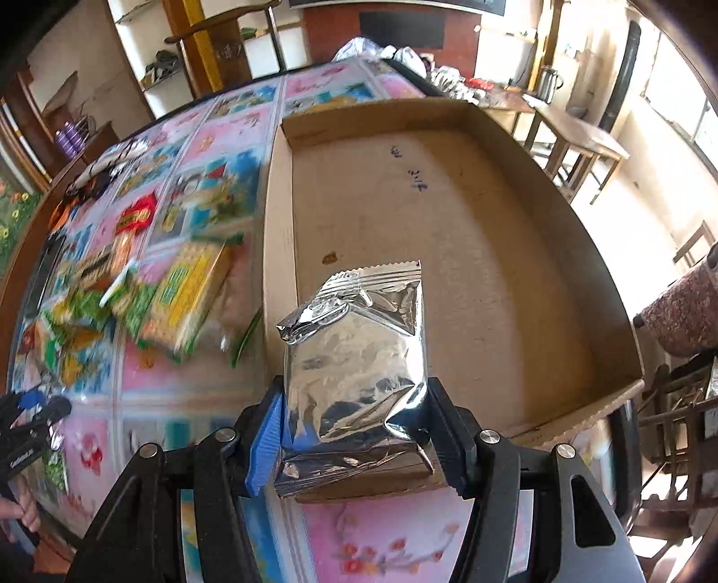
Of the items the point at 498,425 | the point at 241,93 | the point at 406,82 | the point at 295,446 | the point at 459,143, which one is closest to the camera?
the point at 295,446

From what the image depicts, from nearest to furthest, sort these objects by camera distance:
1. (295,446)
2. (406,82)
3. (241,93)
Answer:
(295,446), (406,82), (241,93)

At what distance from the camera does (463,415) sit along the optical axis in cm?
8.4

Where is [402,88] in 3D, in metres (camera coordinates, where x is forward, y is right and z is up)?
(0.303, 0.070, 0.324)

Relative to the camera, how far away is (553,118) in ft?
2.80

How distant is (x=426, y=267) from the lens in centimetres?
17.2

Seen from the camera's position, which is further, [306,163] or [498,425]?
[306,163]

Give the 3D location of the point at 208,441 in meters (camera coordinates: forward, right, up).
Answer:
(0.068, -0.044, -0.040)

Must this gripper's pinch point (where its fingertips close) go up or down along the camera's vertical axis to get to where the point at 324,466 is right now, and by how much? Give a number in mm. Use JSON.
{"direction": "down", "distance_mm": 22}

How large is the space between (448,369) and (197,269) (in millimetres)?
181

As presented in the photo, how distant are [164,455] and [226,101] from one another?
58.8 cm

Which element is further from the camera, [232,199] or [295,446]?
[232,199]

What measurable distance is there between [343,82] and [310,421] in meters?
0.47

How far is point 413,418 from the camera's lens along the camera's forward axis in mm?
93

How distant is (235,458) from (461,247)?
176 millimetres

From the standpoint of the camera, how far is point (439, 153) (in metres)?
0.22

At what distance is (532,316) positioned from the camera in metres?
0.15

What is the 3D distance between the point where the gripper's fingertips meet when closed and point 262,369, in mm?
66

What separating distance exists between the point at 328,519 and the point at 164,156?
0.50 meters

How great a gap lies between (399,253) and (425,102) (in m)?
0.18

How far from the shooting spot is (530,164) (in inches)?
6.50

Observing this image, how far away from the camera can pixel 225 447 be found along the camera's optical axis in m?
0.07

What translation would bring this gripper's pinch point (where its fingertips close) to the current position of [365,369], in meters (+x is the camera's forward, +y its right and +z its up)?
(-0.032, 0.003, 0.015)

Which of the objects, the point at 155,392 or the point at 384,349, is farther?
the point at 155,392

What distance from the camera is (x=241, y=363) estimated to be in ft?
0.54

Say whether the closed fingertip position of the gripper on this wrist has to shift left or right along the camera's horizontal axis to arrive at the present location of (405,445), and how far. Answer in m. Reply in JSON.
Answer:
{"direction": "right", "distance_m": 0.018}

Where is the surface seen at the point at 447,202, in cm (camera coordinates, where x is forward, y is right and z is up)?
(19.4, 7.2, 8.3)
